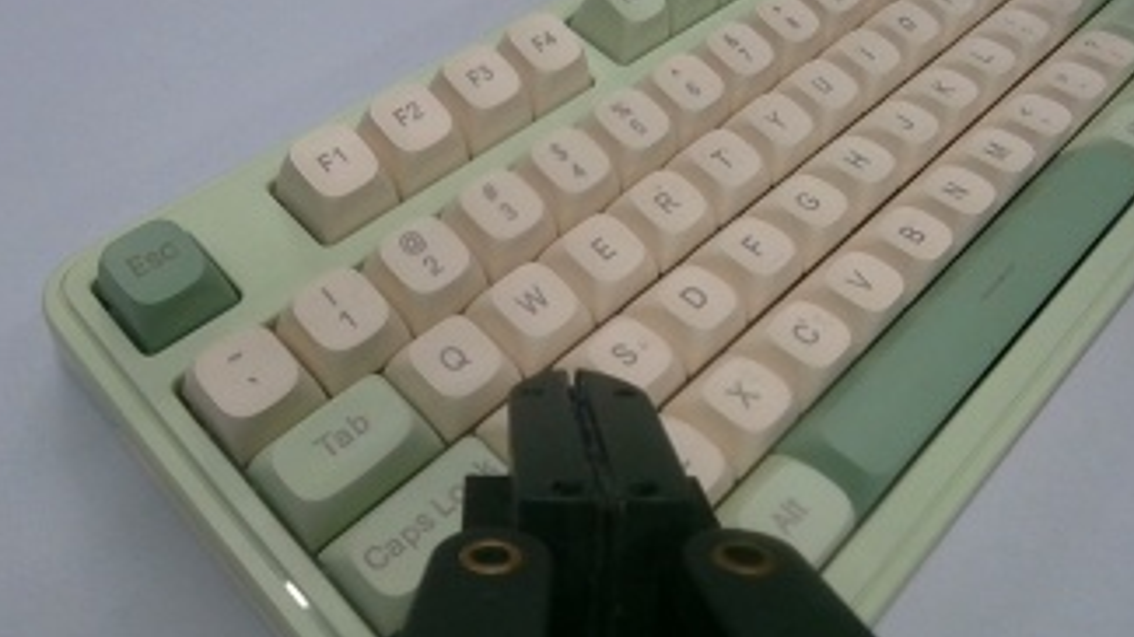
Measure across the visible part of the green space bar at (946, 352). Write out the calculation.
Physical span ≈ 1.8 cm
Edge pixels: (904, 312), (975, 380)
Apparent span = √((975 - 904)² + (380 - 312)²) = 98 px
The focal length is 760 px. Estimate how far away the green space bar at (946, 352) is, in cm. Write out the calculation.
Distance from the camera = focal length · physical span / apparent span = 760 · 1.8 / 98 = 14.0 cm
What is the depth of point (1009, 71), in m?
0.18
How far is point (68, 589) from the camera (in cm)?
13.8
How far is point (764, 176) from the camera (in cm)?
16.2
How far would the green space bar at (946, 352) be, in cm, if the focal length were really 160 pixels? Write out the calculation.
Distance from the camera = focal length · physical span / apparent span = 160 · 1.8 / 98 = 2.9 cm
